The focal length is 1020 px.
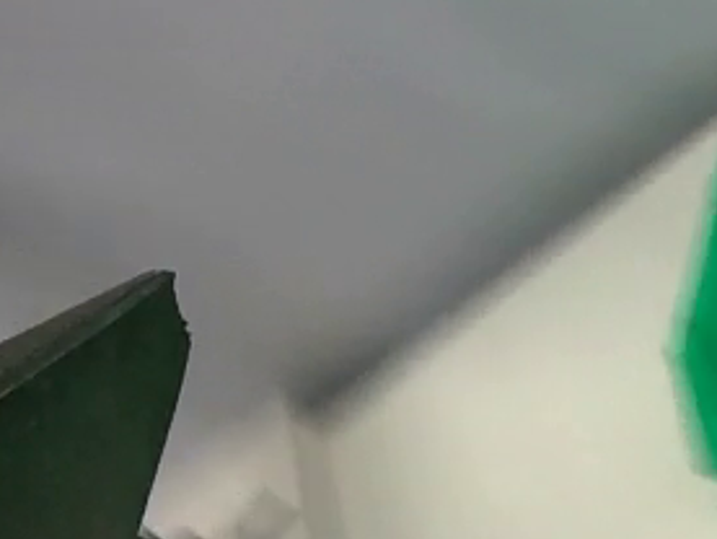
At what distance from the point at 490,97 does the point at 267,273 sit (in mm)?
222

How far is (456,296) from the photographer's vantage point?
0.80 metres

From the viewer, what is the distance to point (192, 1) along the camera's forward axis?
71.6 cm

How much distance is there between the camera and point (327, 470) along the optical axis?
0.74 m

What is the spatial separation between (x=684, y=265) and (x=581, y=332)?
82mm

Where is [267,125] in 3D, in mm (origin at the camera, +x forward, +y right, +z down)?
(765, -66, -107)

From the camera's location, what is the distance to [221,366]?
846 millimetres

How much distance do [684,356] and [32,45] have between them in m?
0.48

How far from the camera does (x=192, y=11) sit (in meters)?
0.72

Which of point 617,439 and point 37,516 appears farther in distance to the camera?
point 617,439

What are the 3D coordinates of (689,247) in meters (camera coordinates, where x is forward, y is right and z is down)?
(0.662, 0.222, -0.014)

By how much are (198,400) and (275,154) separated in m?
0.21

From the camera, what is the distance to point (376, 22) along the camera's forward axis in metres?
0.74

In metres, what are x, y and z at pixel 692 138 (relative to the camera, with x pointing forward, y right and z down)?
(0.760, 0.259, -0.101)

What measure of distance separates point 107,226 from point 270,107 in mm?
148

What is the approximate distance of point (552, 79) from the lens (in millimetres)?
787

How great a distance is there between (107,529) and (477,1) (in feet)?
2.21

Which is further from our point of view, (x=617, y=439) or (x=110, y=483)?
(x=617, y=439)

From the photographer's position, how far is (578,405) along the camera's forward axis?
0.62 m

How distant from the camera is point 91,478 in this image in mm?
125
